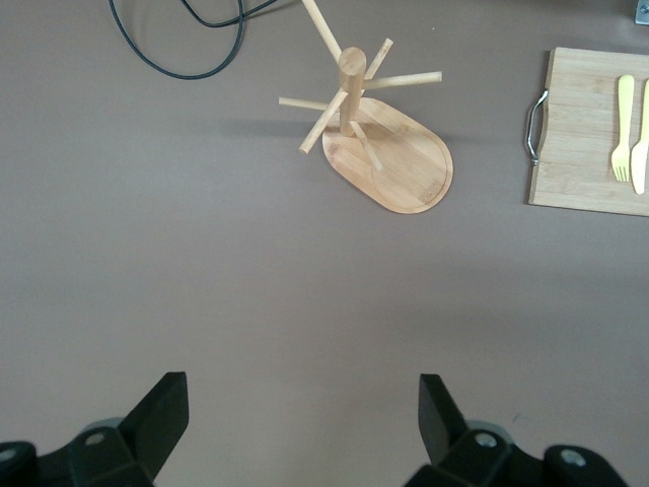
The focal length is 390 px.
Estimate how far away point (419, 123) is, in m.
0.62
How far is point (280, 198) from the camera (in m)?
0.64
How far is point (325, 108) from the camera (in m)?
0.52
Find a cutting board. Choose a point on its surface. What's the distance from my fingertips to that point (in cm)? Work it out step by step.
Where the fingertips would meet: pixel (303, 396), depth ≈ 16.4 cm
Cutting board: pixel (573, 177), depth ≈ 61.1 cm
Forward = object depth - fingertip depth = 61.1 - 16.4 = 44.7 cm
Right of the fingertips ≈ 39.5 cm
Down from the fingertips ≈ -17.3 cm
Straight-line distance = √(forward² + right² + down²) = √(44.7² + 39.5² + (-17.3)²) = 62.1 cm
